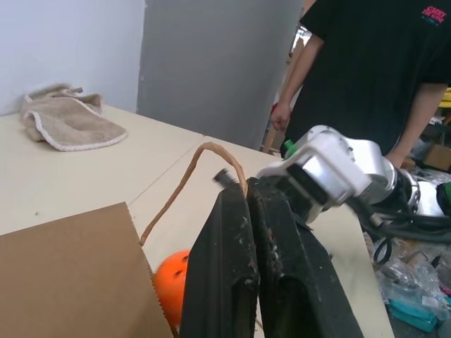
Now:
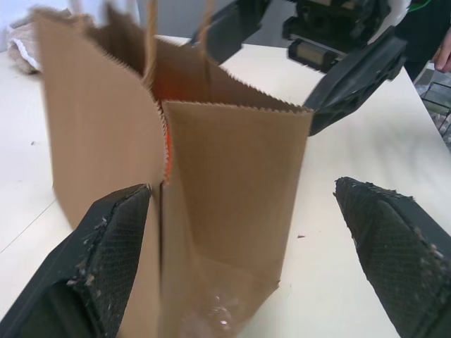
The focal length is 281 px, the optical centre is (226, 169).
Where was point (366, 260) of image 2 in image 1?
on the gripper
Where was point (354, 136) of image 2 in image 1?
hidden
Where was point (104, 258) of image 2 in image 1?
on the gripper
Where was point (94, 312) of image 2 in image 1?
on the gripper
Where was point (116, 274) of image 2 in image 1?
on the gripper
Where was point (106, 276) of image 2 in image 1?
on the gripper
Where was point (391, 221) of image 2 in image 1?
on the gripper
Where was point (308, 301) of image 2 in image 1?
out of view
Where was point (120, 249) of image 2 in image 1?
on the gripper
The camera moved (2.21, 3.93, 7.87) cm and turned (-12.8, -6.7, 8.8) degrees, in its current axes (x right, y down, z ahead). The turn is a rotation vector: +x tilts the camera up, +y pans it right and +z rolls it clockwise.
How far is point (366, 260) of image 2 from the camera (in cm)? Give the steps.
Same point in image 1: it moves with the camera, so can't triangulate
Depth: about 8.1 cm
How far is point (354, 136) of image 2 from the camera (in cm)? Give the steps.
Same point in image 1: hidden, so can't triangulate
Depth: about 35.0 cm
